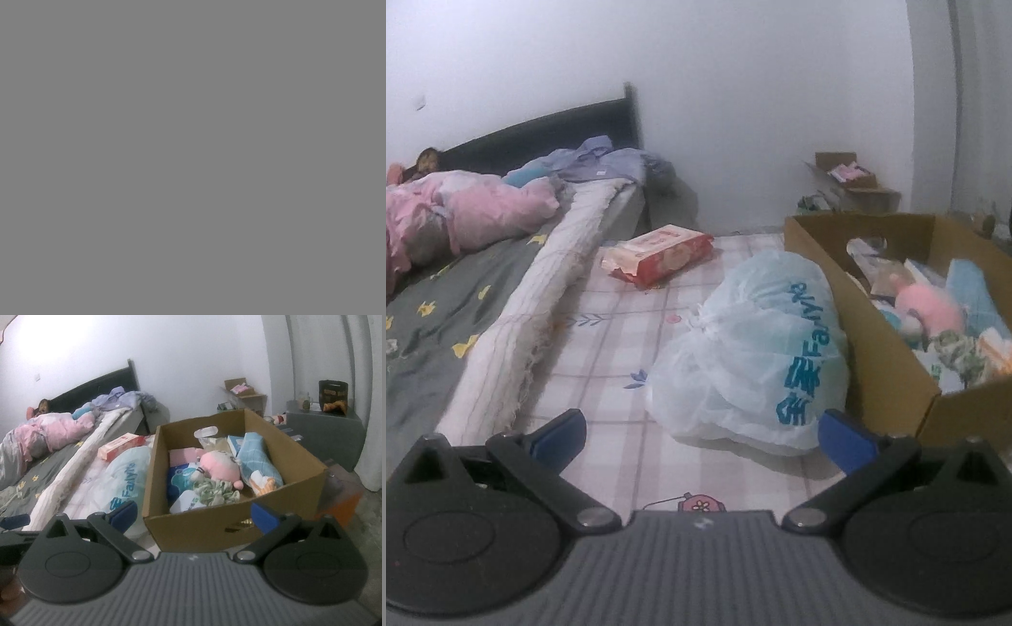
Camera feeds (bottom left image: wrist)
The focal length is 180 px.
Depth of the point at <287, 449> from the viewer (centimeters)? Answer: 34.7 cm
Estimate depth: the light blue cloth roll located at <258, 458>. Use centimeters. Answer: 39.8 cm
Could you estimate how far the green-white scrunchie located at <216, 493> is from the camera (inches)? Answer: 11.4 in
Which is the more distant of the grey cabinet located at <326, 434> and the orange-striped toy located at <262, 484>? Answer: the grey cabinet
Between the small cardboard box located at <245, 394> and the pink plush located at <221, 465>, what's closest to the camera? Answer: the pink plush
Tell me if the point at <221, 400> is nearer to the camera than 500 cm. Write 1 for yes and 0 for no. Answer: 1
